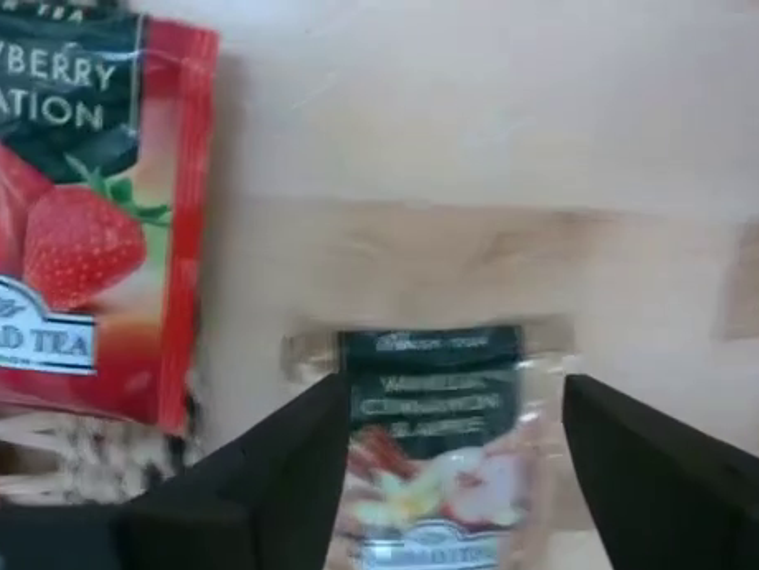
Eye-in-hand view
Query: Which way does the red strawberry sachet at (25,215) slide in the picture if it's pulled away from the silvery sachet at (438,446), left or right?
A: right
B: left
Result: B
Query: After trading the spots of the silvery sachet at (438,446) and the red strawberry sachet at (25,215), which way would the silvery sachet at (438,446) have moved in the picture, left or right?
A: right
B: left
Result: B
